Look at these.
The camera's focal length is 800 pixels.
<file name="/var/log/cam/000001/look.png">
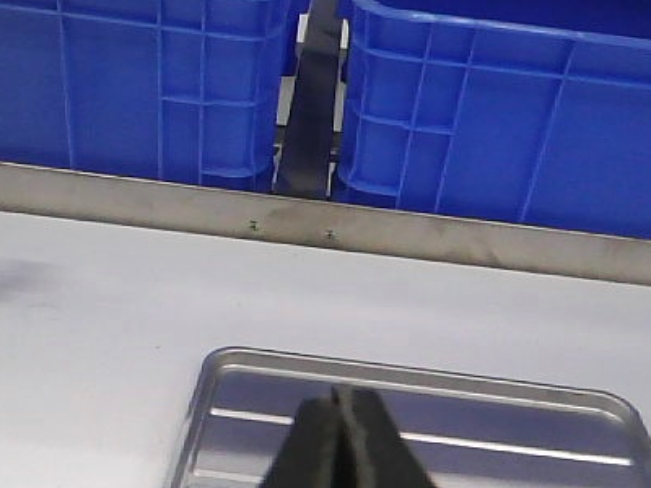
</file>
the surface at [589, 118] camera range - 0.539 m.
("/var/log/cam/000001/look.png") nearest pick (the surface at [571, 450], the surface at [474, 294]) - The surface at [571, 450].
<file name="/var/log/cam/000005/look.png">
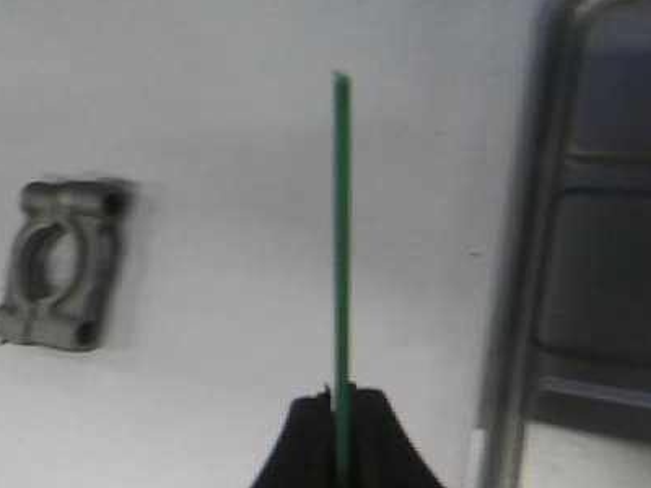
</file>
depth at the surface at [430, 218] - 0.206 m.
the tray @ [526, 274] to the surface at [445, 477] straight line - 0.054 m.
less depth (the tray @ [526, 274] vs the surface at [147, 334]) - The tray @ [526, 274].
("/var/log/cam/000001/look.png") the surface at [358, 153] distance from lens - 0.570 m.
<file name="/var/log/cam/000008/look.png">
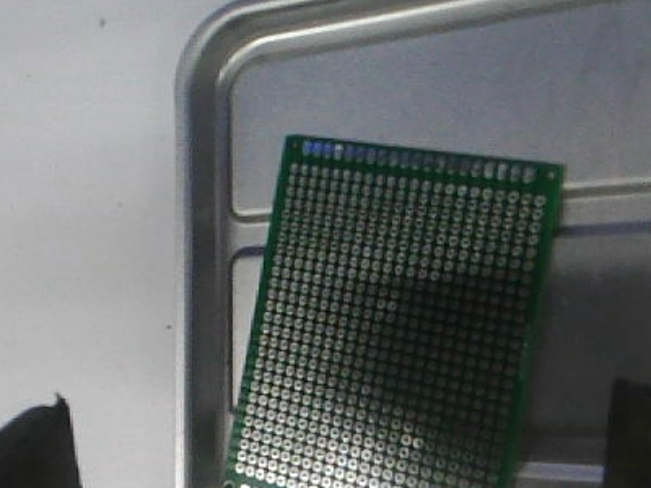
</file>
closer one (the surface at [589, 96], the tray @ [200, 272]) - The surface at [589, 96].
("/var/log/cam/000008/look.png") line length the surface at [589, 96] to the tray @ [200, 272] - 0.091 m.
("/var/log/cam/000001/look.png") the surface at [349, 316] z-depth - 0.510 m.
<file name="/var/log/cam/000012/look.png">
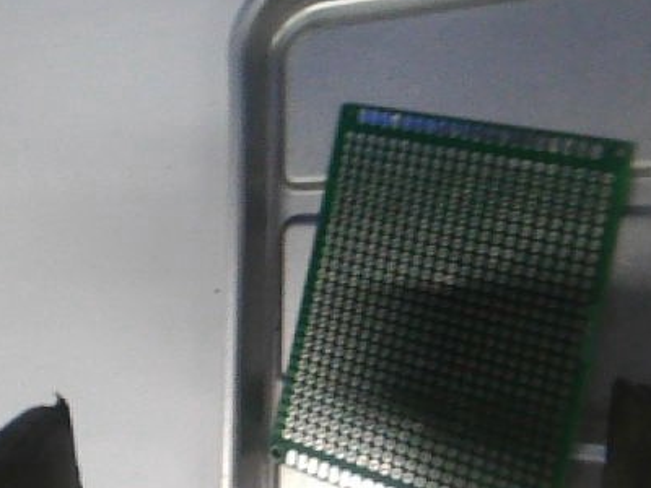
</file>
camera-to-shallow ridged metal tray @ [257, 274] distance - 0.179 m.
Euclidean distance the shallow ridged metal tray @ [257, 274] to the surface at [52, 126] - 0.078 m.
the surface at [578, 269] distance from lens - 0.151 m.
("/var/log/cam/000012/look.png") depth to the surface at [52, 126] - 0.216 m.
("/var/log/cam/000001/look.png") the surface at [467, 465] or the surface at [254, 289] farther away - The surface at [254, 289].
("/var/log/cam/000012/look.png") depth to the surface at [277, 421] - 0.175 m.
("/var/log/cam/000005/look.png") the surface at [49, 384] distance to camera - 0.268 m.
